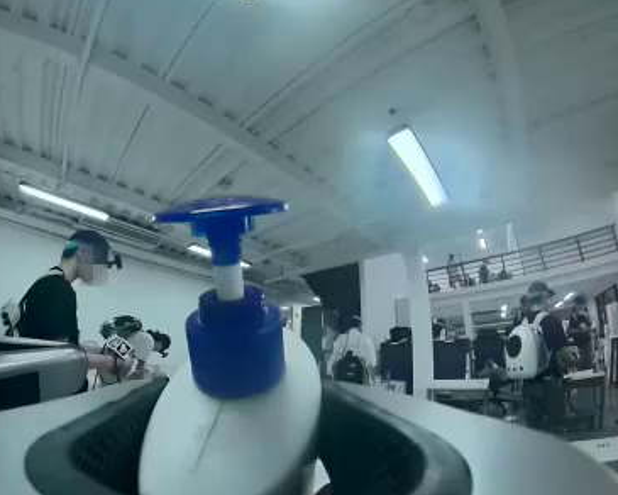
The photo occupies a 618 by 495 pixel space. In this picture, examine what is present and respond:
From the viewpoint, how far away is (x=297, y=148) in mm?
2275

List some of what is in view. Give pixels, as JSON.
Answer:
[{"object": "bottle", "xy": [229, 450]}]

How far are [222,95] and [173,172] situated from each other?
1153 mm

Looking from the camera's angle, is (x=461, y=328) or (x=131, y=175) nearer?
(x=131, y=175)

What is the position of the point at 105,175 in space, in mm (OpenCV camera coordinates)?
(-2296, -875, 2301)

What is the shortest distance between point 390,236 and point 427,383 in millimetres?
2116

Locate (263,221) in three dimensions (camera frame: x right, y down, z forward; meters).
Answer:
(-0.632, -0.372, 3.538)

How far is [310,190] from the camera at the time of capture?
255.8 cm

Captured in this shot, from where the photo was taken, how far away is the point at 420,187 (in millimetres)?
2313

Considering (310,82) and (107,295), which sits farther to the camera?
(107,295)

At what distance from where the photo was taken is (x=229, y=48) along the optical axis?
134.1cm

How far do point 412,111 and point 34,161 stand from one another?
3773 millimetres

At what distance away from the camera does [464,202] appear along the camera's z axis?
3122 mm

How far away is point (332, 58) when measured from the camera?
149.3 cm

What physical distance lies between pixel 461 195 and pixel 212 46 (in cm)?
302.5

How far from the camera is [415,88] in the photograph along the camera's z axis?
171.9cm

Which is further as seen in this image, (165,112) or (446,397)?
(446,397)

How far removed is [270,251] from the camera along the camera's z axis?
4.250 metres
